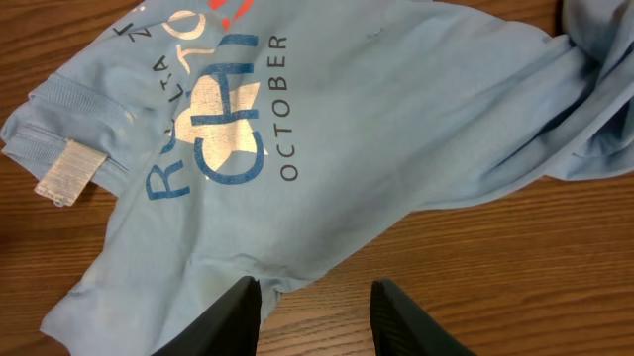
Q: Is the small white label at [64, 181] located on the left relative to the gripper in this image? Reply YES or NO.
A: YES.
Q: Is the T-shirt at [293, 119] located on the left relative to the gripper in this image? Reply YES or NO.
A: YES.
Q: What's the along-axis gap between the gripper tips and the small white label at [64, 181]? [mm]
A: 149
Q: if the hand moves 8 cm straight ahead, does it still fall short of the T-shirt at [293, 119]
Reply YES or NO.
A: YES.
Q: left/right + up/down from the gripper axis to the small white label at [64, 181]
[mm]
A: 193 left and 34 down
